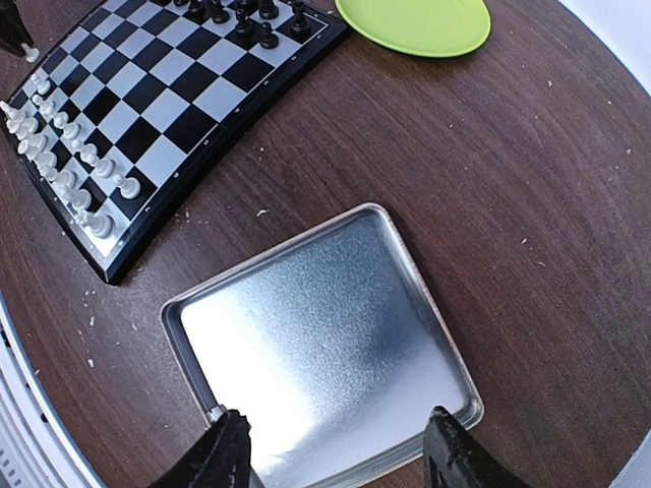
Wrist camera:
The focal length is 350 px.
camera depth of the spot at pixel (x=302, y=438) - 8 inches
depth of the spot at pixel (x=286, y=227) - 9 inches
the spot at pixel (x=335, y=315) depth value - 9 inches
